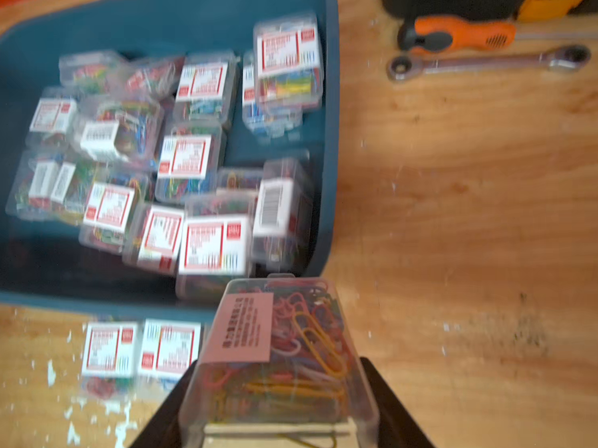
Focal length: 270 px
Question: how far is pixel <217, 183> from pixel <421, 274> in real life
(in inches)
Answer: It's about 6.7 in.

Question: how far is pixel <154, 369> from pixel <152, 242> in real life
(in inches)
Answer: It's about 3.6 in.

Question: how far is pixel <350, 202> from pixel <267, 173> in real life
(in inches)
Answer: It's about 3.1 in.

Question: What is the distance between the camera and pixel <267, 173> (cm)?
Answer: Depth: 18.5 cm.

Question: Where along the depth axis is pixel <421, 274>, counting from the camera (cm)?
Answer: Somewhere near 20.4 cm.

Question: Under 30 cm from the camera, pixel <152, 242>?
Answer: Yes

